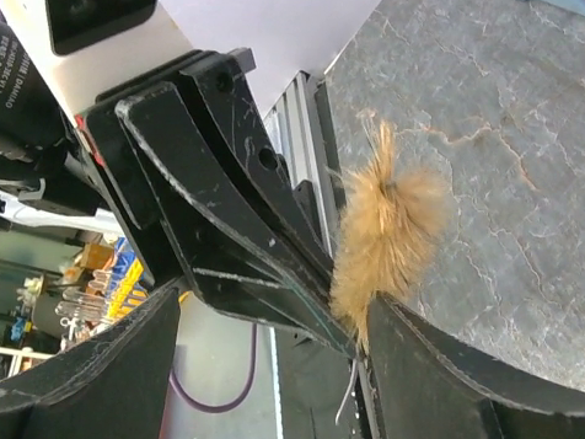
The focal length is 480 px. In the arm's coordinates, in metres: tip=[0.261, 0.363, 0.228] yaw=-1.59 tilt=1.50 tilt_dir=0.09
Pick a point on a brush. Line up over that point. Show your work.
Brush: pixel (387, 245)
Where the gripper would land: (343, 320)
Offset right in the picture ~ 0.037 m
Offset up in the picture ~ 0.006 m
Picture right, in the arm's axes = (cos(yaw), sin(yaw)) = (cos(-1.59), sin(-1.59)) = (-0.019, -1.000)
Picture up, in the arm's axes = (-sin(yaw), cos(yaw)) = (1.000, -0.019)
Move = offset right * picture right + offset up * picture up = 0.037 * (-0.019, -1.000) + 0.006 * (1.000, -0.019) = (0.005, -0.037) m
Goal = tip + move = (0.261, 0.363) + (0.005, -0.037) = (0.266, 0.326) m
Distance to move = sqrt(0.005**2 + (-0.037)**2) = 0.037 m
Lined up already (within 0.02 m)? 0.037 >= 0.02, so no
